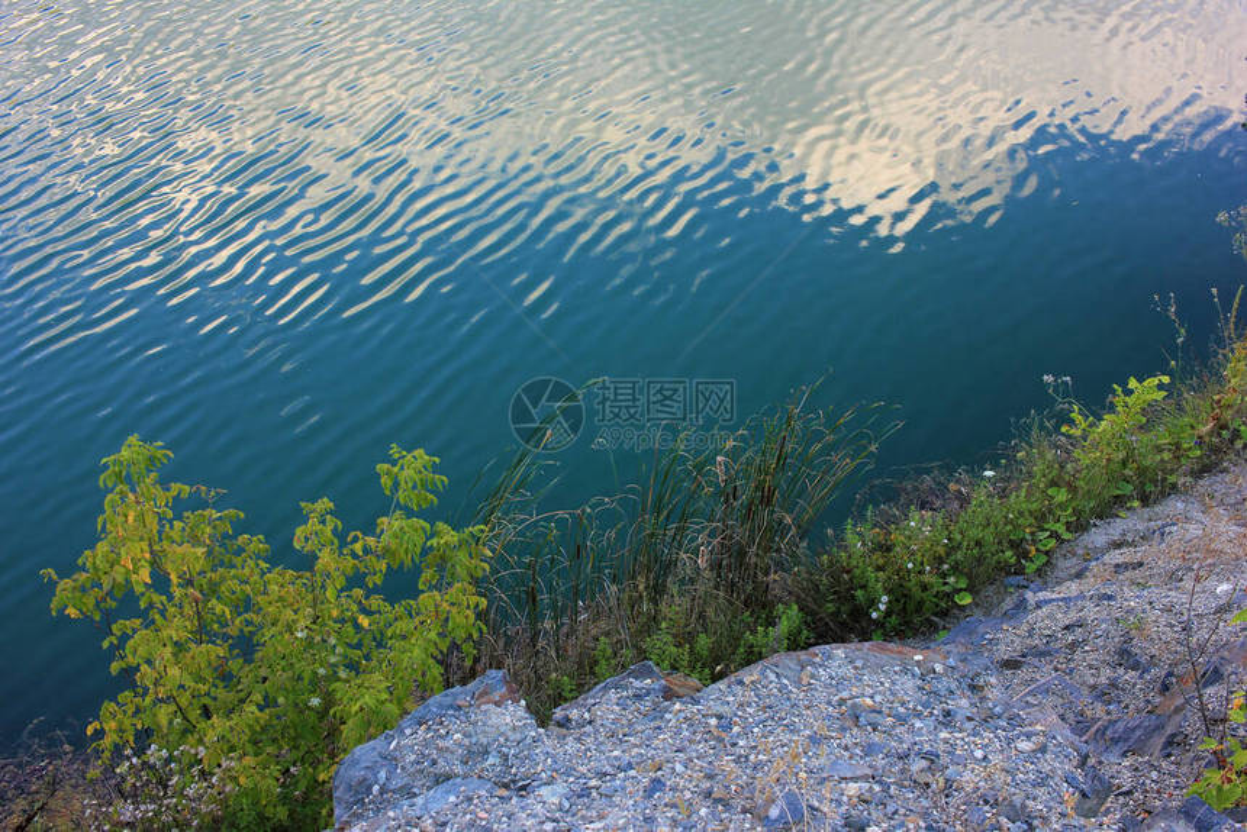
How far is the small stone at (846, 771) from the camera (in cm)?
243.4
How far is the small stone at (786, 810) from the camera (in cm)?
229.1
